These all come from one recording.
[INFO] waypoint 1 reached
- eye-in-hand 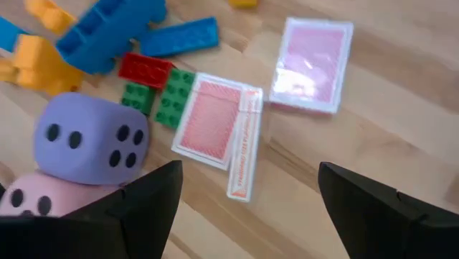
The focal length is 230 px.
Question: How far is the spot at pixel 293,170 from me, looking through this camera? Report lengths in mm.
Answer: 238

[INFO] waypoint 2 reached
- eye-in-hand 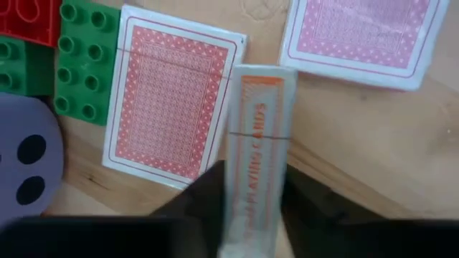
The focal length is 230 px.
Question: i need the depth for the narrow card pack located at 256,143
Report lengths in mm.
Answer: 75

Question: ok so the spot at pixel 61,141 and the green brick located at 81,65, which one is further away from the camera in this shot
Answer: spot at pixel 61,141

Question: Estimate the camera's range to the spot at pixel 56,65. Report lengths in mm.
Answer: 147

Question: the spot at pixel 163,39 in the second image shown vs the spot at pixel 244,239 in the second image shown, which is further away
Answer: spot at pixel 163,39 in the second image shown

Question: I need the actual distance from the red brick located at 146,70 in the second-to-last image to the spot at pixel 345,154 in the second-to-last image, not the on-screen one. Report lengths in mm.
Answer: 237

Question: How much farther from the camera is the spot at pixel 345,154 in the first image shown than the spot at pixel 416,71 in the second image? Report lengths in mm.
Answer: 123

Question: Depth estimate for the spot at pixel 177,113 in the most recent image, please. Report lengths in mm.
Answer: 126

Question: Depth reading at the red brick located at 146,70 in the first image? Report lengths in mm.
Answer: 272

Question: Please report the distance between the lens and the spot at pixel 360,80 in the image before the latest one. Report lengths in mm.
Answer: 235

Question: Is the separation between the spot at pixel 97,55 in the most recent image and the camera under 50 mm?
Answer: nope

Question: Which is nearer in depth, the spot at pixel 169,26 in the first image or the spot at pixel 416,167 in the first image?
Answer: spot at pixel 416,167 in the first image

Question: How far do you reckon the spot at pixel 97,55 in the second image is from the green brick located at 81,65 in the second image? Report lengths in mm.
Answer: 10

